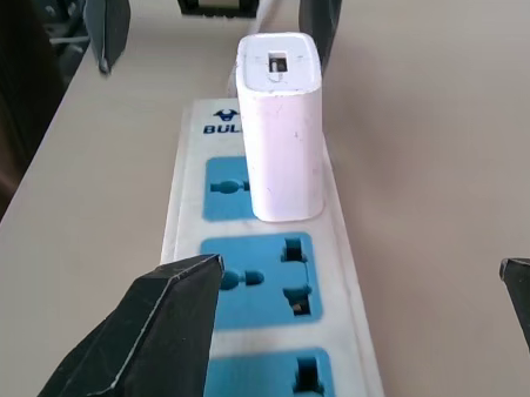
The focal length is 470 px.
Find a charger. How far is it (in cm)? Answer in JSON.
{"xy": [280, 121], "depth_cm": 12.4}
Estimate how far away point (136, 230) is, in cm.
19.5
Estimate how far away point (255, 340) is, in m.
0.120
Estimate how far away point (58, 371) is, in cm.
6.0
